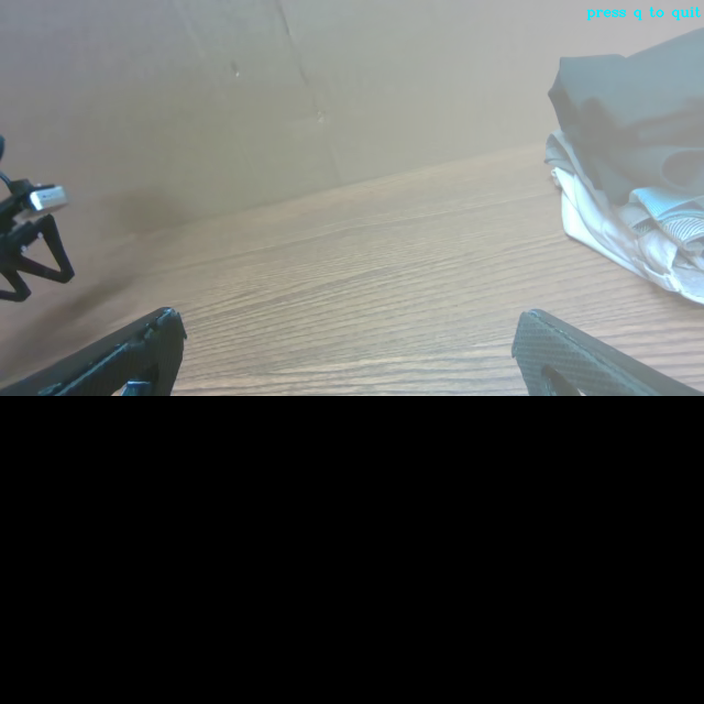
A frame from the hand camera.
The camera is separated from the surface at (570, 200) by 38.7 cm.
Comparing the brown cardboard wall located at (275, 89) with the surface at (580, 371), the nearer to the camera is the surface at (580, 371).
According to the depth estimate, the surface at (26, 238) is 37.9 cm from the camera.
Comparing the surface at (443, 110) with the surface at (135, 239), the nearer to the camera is the surface at (443, 110).
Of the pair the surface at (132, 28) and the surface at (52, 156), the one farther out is the surface at (52, 156).
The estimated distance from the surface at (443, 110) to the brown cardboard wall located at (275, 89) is 27.1 cm.
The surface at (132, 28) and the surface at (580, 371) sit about 65.4 cm from each other.
